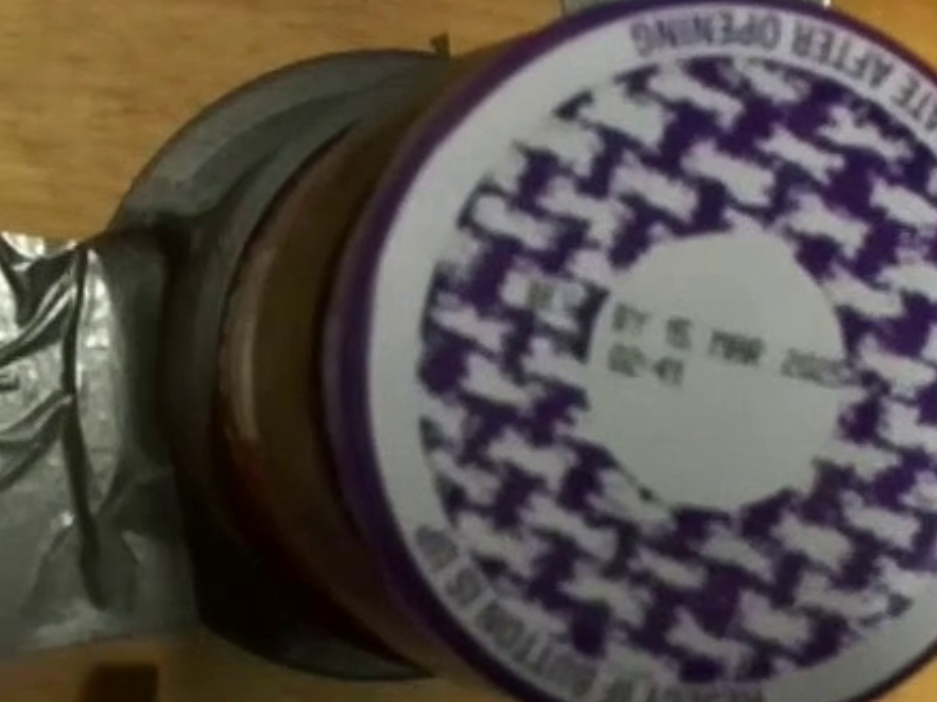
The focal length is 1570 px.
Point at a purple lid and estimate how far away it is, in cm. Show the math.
Location: (699, 329)
Edges: (512, 693), (886, 39)
Apparent span = √((886 - 512)² + (693 - 39)²) = 753 px
Physical span ≈ 6.4 cm
Distance from the camera = focal length × physical span / apparent span = 1570 × 6.4 / 753 = 13.3 cm
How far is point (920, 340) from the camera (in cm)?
13.7
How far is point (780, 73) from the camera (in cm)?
13.2
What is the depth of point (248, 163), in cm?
24.6
